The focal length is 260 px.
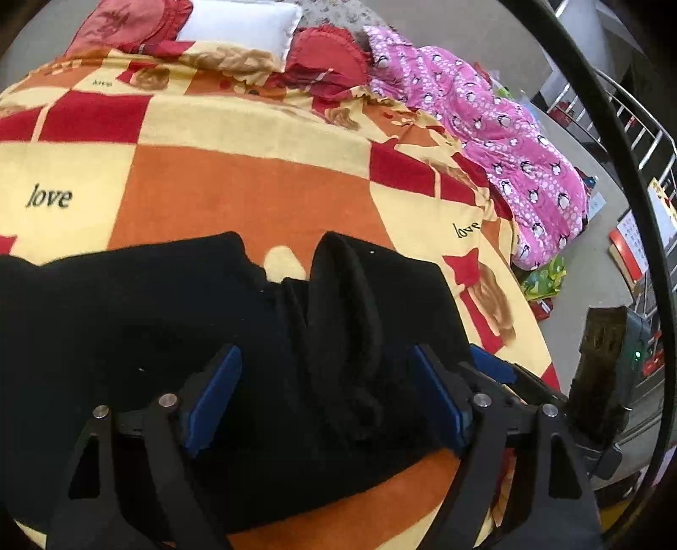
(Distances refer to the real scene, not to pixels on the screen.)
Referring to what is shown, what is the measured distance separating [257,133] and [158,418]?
232 millimetres

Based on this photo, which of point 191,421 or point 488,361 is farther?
point 488,361

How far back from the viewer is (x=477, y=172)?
2.069ft

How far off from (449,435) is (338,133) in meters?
0.280

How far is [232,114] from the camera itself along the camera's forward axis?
7.66 inches

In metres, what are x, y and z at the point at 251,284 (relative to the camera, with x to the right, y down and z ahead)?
(-0.038, 0.004, 0.130)

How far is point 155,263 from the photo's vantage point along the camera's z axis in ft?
0.376

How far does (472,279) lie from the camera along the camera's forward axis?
28.9 centimetres

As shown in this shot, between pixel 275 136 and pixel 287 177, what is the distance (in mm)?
45

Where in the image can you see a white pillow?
[240,25]

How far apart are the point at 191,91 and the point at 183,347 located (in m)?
0.626

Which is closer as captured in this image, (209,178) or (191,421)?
(191,421)

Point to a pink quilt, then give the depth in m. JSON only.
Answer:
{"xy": [499, 140], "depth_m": 0.698}

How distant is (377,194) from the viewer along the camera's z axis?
289 mm

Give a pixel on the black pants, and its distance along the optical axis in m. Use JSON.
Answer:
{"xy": [140, 334], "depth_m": 0.094}

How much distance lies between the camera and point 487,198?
1.847 feet

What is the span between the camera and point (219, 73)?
1.502 feet

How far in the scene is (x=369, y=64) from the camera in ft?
2.144

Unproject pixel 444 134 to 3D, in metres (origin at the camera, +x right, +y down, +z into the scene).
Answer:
(0.442, -0.528, 0.795)

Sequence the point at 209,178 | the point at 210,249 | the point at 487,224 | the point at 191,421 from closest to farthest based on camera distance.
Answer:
the point at 191,421
the point at 210,249
the point at 209,178
the point at 487,224
